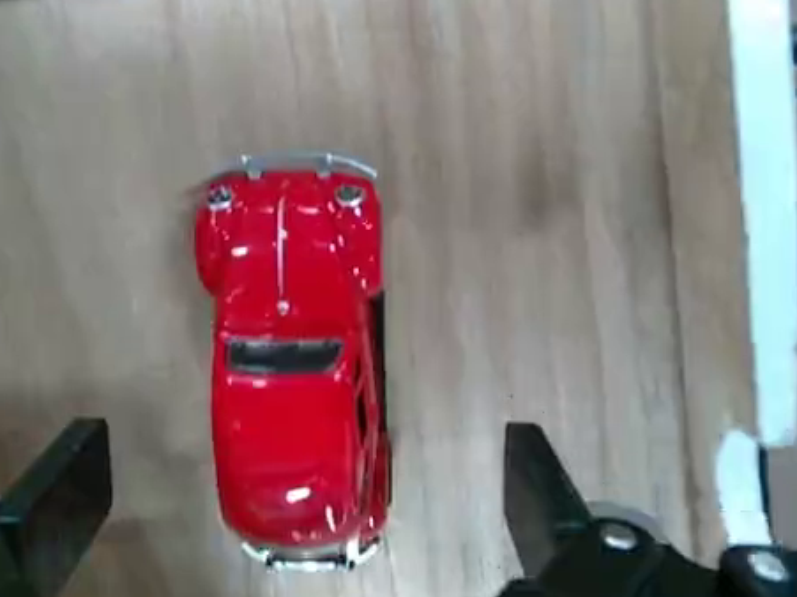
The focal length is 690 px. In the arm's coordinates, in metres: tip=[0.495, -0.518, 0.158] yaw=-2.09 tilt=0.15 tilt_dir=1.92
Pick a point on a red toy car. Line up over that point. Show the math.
Red toy car: at (290, 371)
Going straight down, the gripper lands at: (311, 433)
Gap right in the image ≈ -0.003 m
Gap up in the image ≈ 0.018 m
Image right, in the arm's axes = (cos(yaw), sin(yaw)) = (cos(-2.09), sin(-2.09)) = (-0.496, -0.868)
Image up, in the arm's axes = (-sin(yaw), cos(yaw)) = (0.868, -0.496)
Move = gap right × image right + gap up × image up = -0.003 × (-0.496, -0.868) + 0.018 × (0.868, -0.496) = (0.017, -0.006) m
Target = tip + move = (0.495, -0.518) + (0.017, -0.006) = (0.512, -0.524) m
Distance to move = √(0.017² + (-0.006)²) = 0.018 m
Already lined up (within 0.02 m)? 0.018 < 0.02, so yes
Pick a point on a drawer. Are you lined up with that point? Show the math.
Drawer: at (486, 129)
Going straight down, the gripper lands at: (311, 433)
Gap right in the image ≈ 0.039 m
Gap up in the image ≈ 0.065 m
Image right, in the arm's axes = (cos(yaw), sin(yaw)) = (cos(-2.09), sin(-2.09)) = (-0.496, -0.868)
Image up, in the arm's axes = (-sin(yaw), cos(yaw)) = (0.868, -0.496)
Move = gap right × image right + gap up × image up = 0.039 × (-0.496, -0.868) + 0.065 × (0.868, -0.496) = (0.037, -0.066) m
Target = tip + move = (0.495, -0.518) + (0.037, -0.066) = (0.532, -0.584) m
Distance to move = √(0.037² + (-0.066)²) = 0.076 m
Lined up (within 0.02 m)? 0.076 ≥ 0.02, so no
